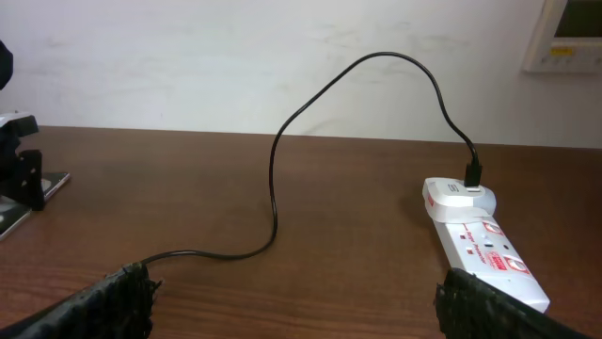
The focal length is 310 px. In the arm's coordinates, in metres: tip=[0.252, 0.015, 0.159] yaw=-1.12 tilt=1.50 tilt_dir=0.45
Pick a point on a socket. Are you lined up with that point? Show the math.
Socket: at (485, 247)
Where the gripper would land if lowered straight down: below the image
Error right in the image ≈ 0.183 m
Error up in the image ≈ 0.160 m
Image right, in the arm's axes = (cos(yaw), sin(yaw)) = (cos(-1.12), sin(-1.12)) = (0.436, -0.900)
Image up, in the arm's axes = (-sin(yaw), cos(yaw)) = (0.900, 0.436)
Move = error right × image right + error up × image up = 0.183 × (0.436, -0.900) + 0.160 × (0.900, 0.436) = (0.224, -0.095) m
Target = tip + move = (0.252, 0.015) + (0.224, -0.095) = (0.476, -0.080) m
Distance to move = √(0.224² + (-0.095)²) = 0.243 m
Lined up (within 0.02 m)? 0.243 ≥ 0.02, so no
